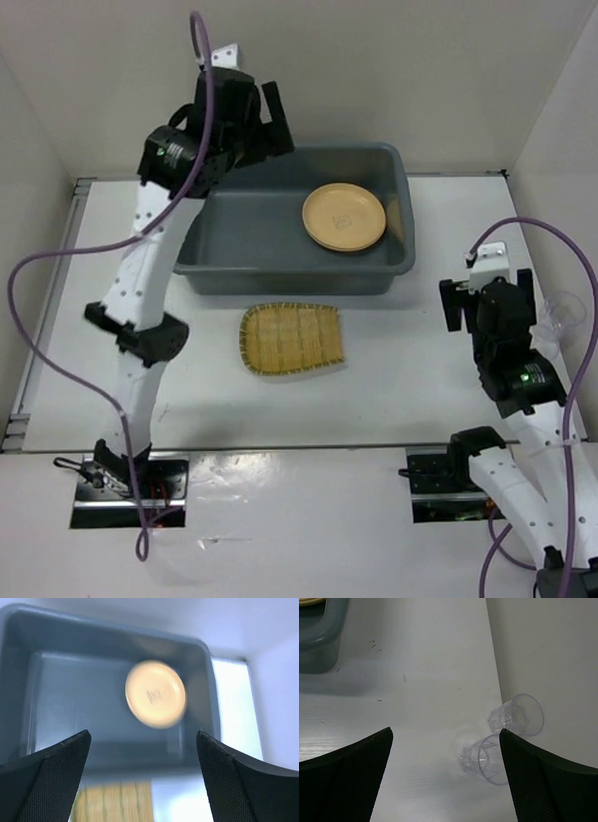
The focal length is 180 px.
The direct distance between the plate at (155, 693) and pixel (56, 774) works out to 47.5 cm.
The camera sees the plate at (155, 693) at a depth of 55.7 cm.
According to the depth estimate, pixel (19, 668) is 41.5 cm from the camera.
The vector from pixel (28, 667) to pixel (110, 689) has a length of 21.0 cm.
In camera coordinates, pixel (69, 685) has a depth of 49.6 cm.
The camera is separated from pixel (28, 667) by 45.7 cm.
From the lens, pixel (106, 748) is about 49.9 cm away.
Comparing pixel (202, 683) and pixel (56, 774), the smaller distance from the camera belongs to pixel (56, 774).
